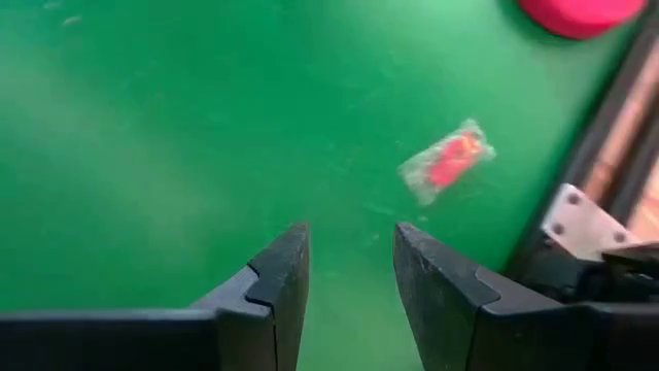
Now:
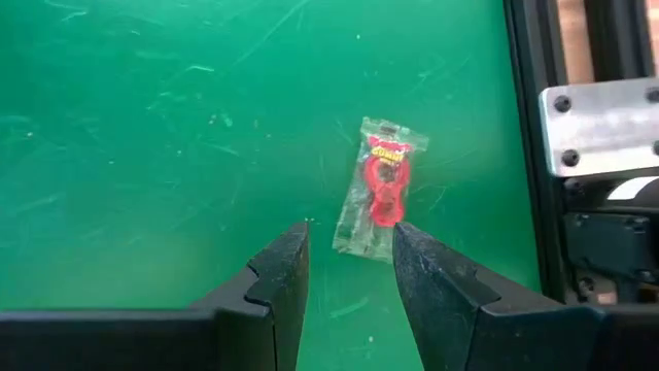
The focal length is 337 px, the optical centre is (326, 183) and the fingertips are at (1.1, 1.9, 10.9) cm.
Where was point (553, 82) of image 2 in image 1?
[576, 182]
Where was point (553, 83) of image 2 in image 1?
[576, 183]
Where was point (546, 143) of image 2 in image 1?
[551, 210]
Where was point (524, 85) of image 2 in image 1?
[561, 169]
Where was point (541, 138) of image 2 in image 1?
[548, 208]
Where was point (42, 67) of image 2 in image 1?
out of view
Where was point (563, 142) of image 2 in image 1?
[560, 219]
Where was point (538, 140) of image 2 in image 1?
[545, 208]
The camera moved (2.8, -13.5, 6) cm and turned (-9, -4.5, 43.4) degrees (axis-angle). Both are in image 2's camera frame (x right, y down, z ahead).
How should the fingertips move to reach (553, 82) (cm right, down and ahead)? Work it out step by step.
In image 1: (576, 182)
Lens distortion: small
With the camera's turn undone = (576, 182) rotated by (9, 4.5, -43.4) degrees = (534, -72)
Disparity in y = -72 - 82 = -154 px
Pixels from centre = -72 - 183 = -255 px
Depth = (focal length × move down - pixels from centre × move ahead) / disparity = (337 × (-13.5) - (-255) × 6) / (-154) = (-4549.5 - (-1530)) / (-154) = -3019.5 / (-154) = 19.6 cm
Right of the camera ≈ 13.4 cm
Down from the camera ≈ -5.9 cm
Offset = (right, down, depth) - fingertips = (13.4, -5.9, 19.6) - (1.1, 1.9, 10.9) = (12.3, -7.8, 8.7) cm
Between the fingers? no
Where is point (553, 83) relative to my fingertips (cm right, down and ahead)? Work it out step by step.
In image 1: (576, 183)
Lens distortion: small
With the camera's turn undone = (576, 183) rotated by (9, 4.5, -43.4) degrees = (535, -71)
Disparity in y = -71 - 83 = -154 px
Pixels from centre = -71 - 183 = -254 px
Depth = (focal length × move down - pixels from centre × move ahead) / disparity = (337 × (-13.5) - (-254) × 6) / (-154) = (-4549.5 - (-1524)) / (-154) = -3025.5 / (-154) = 19.6 cm
Right of the camera = (x - centre x) × depth / focal length = (553 - 326) × 19.6 / 337 = 13.2 cm
Down from the camera = (y - centre y) × depth / focal length = (83 - 183) × 19.6 / 337 = -5.8 cm
Offset = (right, down, depth) - fingertips = (13.2, -5.8, 19.6) - (1.1, 1.9, 10.9) = (12.1, -7.7, 8.7) cm
Between the fingers? no
